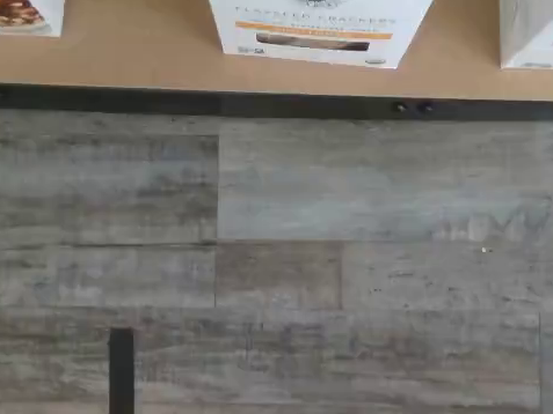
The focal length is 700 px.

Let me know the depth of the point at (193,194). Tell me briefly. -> 54.9cm.
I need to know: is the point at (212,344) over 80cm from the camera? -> nope
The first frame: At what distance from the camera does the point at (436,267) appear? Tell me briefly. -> I'd say 53.9cm.
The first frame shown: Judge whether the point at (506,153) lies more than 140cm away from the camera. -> nope
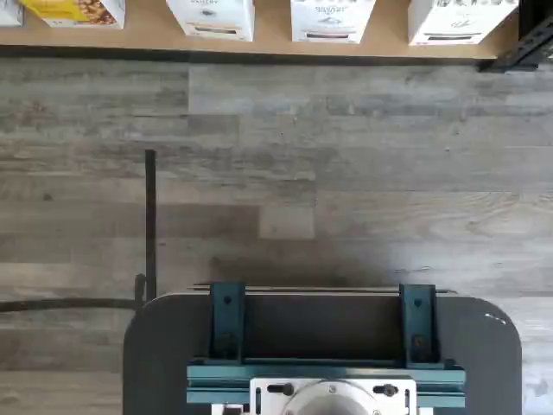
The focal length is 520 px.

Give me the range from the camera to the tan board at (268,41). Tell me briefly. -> 92.7cm from the camera.
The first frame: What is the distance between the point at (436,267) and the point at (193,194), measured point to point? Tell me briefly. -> 19.7cm or so.
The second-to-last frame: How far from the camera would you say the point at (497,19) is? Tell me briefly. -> Roughly 48.5cm from the viewpoint.
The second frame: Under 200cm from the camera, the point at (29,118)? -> yep
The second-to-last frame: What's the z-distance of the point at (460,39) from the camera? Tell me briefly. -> 48.4cm, roughly.
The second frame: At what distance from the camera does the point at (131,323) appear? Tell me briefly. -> Maybe 67.7cm.
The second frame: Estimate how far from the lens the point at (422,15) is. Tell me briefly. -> It's roughly 81.1cm from the lens.
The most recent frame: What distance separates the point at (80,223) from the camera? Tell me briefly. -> Its depth is about 100.3cm.
